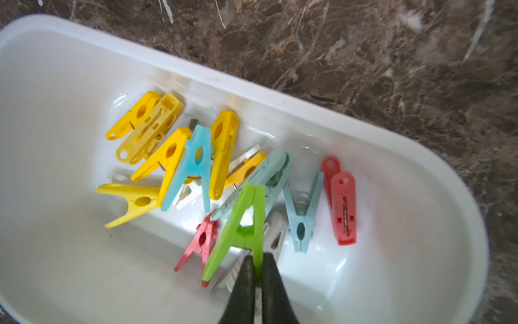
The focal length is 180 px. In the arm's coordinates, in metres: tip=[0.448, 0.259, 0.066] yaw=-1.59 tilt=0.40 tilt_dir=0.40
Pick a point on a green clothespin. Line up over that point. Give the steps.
Green clothespin: at (238, 236)
Where the gripper would land: (259, 264)
Gap right in the image ≈ -0.006 m
Gap up in the image ≈ 0.021 m
Image right, in the arm's axes = (cos(yaw), sin(yaw)) = (cos(-1.59), sin(-1.59)) = (-0.019, -1.000)
Image up, in the arm's axes = (-sin(yaw), cos(yaw)) = (1.000, -0.019)
Move = gap right · image right + gap up · image up = -0.006 · (-0.019, -1.000) + 0.021 · (1.000, -0.019) = (0.021, 0.006) m
Goal = tip + move = (0.448, 0.259) + (0.021, 0.006) = (0.469, 0.265) m
Length of the move = √(0.021² + 0.006²) = 0.022 m
Lined up already (within 0.02 m)? 0.022 ≥ 0.02, so no
